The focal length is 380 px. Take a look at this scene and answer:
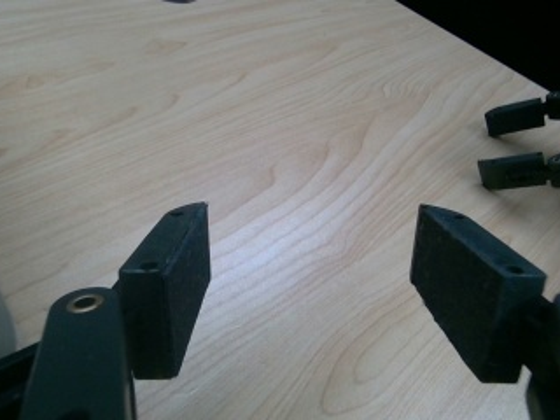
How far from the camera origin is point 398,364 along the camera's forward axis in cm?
18.6

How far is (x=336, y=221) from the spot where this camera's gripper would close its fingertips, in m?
0.124

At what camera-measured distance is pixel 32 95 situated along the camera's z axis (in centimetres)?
25.5

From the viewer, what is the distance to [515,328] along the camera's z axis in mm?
70

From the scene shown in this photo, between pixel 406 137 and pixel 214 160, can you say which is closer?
pixel 214 160

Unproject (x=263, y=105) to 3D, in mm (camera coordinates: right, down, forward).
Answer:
(-13, -80, 294)

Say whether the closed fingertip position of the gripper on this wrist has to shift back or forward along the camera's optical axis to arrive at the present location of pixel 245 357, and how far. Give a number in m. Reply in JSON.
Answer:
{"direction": "forward", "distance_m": 0.061}

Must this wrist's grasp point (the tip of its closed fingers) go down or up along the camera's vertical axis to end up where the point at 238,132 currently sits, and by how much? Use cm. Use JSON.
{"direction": "up", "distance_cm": 6.3}

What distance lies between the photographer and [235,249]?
0.209 meters

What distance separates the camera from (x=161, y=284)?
0.070 m

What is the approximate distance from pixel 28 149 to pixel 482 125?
1.145ft

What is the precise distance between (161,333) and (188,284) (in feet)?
0.041

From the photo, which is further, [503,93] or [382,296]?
[503,93]

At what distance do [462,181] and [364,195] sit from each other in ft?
0.278

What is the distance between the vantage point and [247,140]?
0.872 ft

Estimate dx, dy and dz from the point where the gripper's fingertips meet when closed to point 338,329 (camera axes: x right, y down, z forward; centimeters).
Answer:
(2.1, 5.3, 7.8)

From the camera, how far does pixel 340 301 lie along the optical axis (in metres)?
0.202

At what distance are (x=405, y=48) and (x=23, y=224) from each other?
1.242 ft

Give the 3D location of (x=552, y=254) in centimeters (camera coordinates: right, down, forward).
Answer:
(18.1, 3.0, 25.3)

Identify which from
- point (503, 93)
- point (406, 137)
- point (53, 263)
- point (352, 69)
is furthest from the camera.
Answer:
point (503, 93)

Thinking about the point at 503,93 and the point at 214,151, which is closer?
the point at 214,151

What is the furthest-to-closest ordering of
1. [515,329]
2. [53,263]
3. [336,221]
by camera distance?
[336,221]
[53,263]
[515,329]

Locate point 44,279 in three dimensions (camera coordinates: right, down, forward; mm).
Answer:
(-113, 33, 180)

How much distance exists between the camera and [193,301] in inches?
3.36

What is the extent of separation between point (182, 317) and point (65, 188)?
0.566 ft

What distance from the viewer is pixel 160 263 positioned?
0.237ft

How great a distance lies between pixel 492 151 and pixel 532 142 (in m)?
0.050
